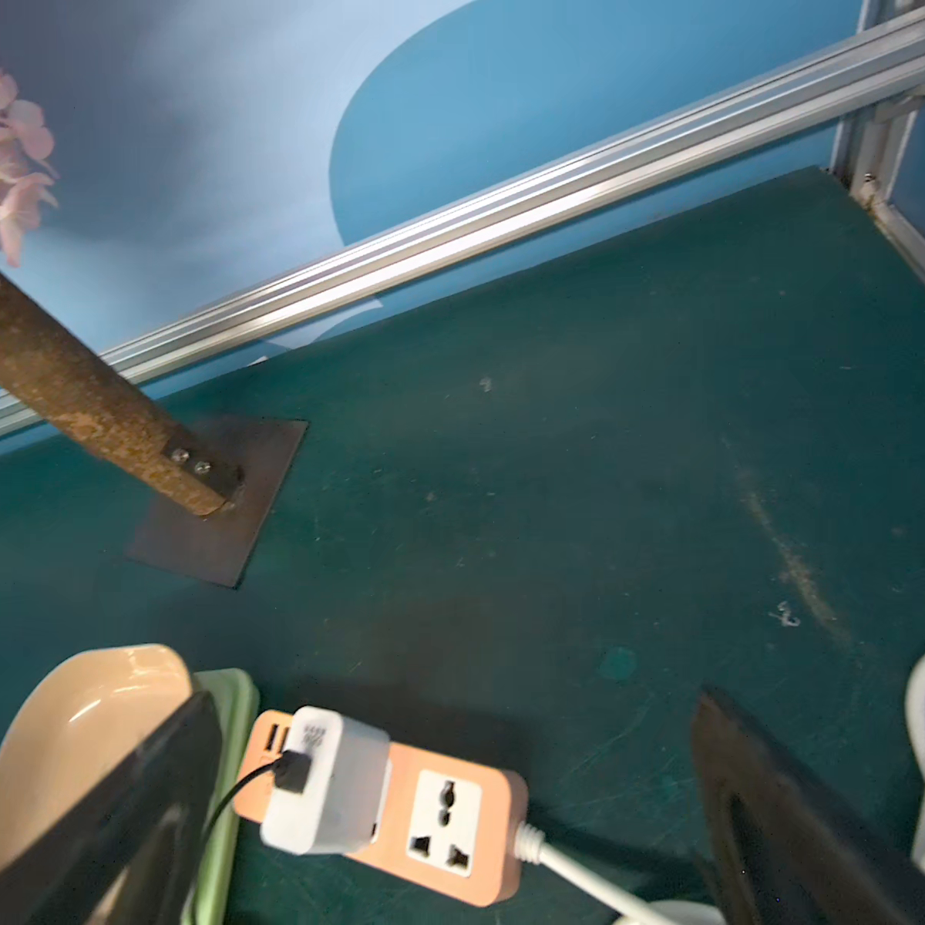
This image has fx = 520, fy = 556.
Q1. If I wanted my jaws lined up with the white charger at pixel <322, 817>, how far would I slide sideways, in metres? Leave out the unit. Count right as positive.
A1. -0.059

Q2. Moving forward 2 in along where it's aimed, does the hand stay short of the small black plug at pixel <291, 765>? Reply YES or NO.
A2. YES.

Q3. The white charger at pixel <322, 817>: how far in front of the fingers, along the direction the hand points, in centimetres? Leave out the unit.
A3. 7.1

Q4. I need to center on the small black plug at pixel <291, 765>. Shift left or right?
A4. left

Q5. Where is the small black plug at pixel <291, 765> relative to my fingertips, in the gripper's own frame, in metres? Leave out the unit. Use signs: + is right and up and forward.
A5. [-0.073, -0.138, 0.083]

